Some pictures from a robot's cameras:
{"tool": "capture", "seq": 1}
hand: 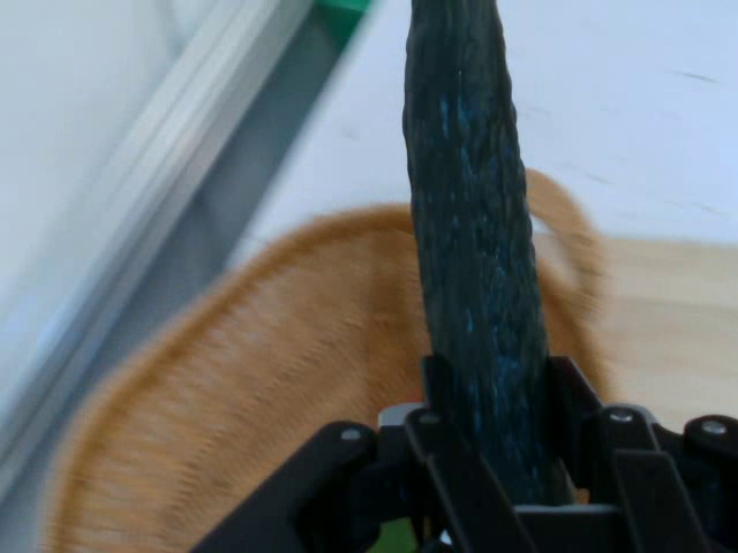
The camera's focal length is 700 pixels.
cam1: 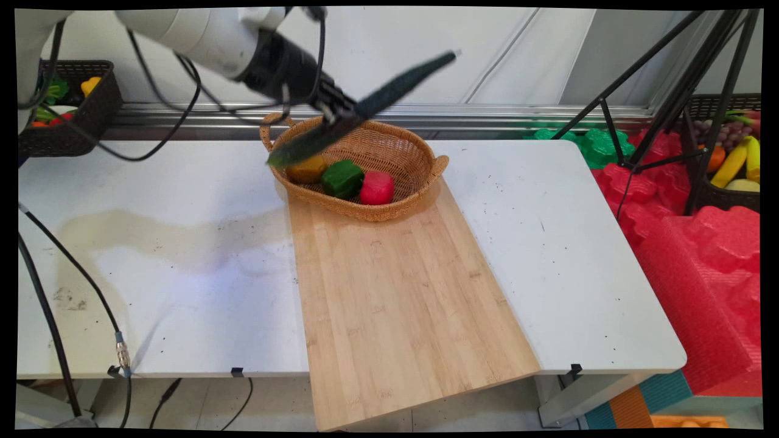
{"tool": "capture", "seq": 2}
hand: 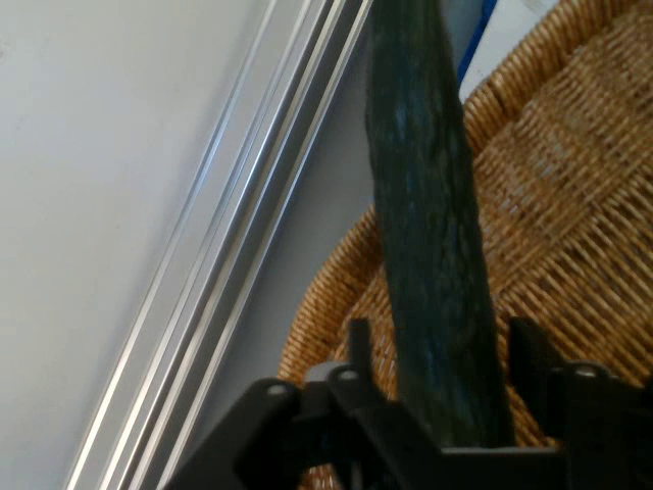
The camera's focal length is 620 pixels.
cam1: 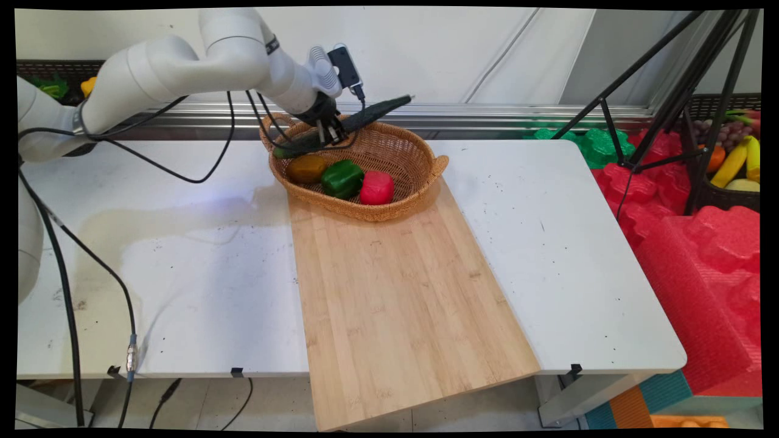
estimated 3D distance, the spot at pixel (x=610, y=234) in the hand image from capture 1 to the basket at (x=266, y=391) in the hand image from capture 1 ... 275 mm
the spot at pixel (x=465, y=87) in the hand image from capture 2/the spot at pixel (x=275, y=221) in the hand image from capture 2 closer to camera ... the spot at pixel (x=465, y=87) in the hand image from capture 2
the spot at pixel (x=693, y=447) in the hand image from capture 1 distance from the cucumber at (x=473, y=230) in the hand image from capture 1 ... 64 mm
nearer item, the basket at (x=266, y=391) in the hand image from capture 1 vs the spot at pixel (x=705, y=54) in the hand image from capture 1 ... the basket at (x=266, y=391) in the hand image from capture 1
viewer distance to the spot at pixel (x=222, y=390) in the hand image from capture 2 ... 453 mm
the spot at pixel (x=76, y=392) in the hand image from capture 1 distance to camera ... 617 mm
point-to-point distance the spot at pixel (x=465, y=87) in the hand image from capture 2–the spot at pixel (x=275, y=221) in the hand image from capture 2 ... 170 mm
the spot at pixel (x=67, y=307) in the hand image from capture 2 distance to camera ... 428 mm
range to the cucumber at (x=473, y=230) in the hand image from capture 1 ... 164 mm
